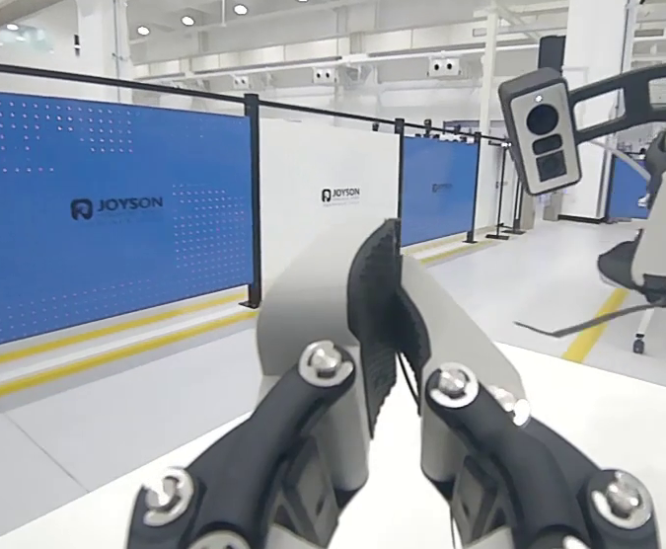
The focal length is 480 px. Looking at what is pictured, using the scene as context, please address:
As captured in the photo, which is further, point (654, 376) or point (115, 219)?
point (115, 219)

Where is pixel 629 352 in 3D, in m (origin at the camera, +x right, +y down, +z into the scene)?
(1.328, 0.357, 1.986)

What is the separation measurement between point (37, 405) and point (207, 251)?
3.229ft

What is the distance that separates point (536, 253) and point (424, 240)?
3.157 ft

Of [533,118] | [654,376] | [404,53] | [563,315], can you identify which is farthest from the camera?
[404,53]

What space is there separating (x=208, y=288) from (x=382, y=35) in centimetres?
425.9

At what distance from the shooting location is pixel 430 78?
17.487 ft

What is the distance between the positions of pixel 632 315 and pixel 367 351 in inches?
110.74

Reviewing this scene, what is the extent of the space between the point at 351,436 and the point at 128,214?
2.183 m

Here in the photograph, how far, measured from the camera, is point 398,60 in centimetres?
538.4

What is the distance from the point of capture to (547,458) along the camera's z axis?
71 millimetres

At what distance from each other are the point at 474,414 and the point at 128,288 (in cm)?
225.4

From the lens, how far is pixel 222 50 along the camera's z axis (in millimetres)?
5795

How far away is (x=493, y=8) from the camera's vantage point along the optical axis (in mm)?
4800

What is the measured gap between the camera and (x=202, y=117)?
88.18 inches

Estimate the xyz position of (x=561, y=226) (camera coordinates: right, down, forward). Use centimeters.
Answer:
(237.7, -49.5, 467.4)

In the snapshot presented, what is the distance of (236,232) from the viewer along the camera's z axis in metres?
2.501

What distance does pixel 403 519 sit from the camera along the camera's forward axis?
15.30 inches

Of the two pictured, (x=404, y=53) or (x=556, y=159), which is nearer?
(x=556, y=159)

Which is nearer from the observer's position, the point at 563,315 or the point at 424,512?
the point at 424,512

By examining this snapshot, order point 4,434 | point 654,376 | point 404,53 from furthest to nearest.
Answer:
point 404,53
point 654,376
point 4,434

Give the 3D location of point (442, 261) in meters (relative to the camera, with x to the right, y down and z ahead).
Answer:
(0.863, -0.104, 3.649)

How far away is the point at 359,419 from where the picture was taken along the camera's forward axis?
9.2cm
